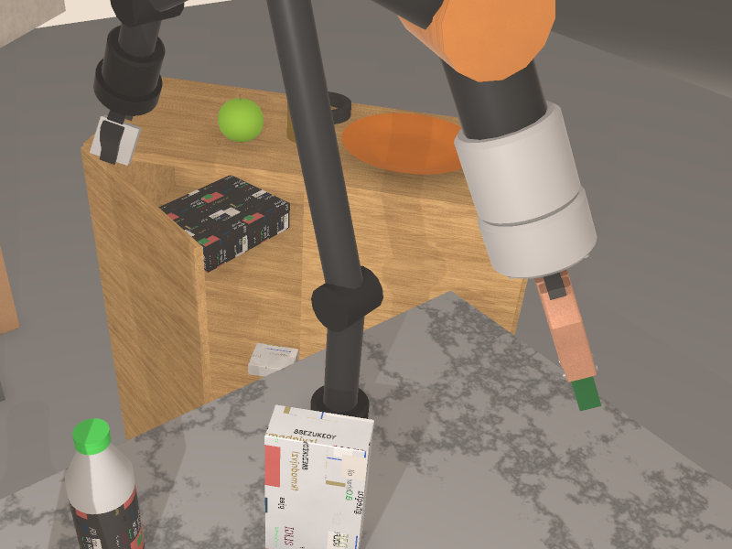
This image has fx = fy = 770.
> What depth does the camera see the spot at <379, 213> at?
approximately 123.9 centimeters
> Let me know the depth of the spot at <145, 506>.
approximately 81.8 centimeters
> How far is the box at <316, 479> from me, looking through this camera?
approximately 71.3 centimeters
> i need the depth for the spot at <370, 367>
approximately 102.2 centimeters
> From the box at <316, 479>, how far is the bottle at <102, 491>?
approximately 18.7 centimeters
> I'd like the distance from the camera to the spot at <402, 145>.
approximately 135.3 centimeters
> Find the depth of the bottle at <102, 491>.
approximately 66.9 centimeters
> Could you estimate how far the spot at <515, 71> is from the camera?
approximately 41.0 centimeters
